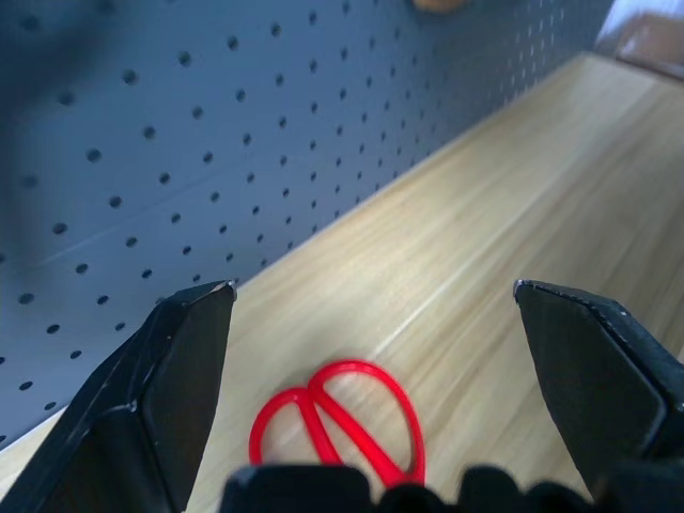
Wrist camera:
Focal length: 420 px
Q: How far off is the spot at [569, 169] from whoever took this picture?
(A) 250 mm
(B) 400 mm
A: (B)
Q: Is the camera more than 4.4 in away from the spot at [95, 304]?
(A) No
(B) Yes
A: (B)
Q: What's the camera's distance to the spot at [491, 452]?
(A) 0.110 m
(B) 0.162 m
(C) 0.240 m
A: (C)
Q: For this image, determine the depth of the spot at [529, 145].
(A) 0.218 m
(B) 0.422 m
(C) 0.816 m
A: (B)
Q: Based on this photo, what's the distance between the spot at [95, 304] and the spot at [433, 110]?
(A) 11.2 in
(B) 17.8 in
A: (A)
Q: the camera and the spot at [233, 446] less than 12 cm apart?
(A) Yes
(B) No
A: (B)
